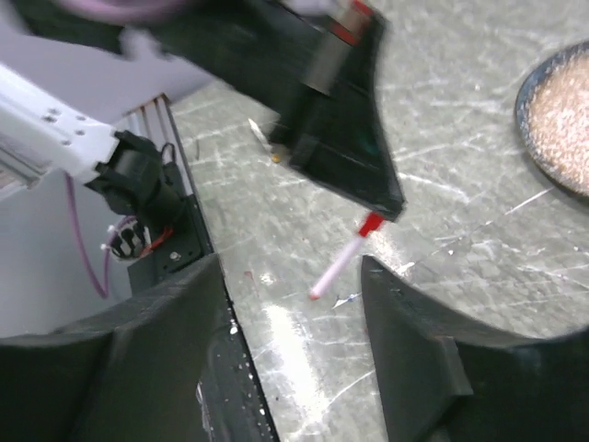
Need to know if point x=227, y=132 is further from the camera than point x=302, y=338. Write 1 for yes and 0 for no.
1
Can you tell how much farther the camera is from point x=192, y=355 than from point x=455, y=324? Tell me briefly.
Looks like 0.038 meters.
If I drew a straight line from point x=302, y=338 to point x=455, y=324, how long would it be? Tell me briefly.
Approximately 0.347 meters.
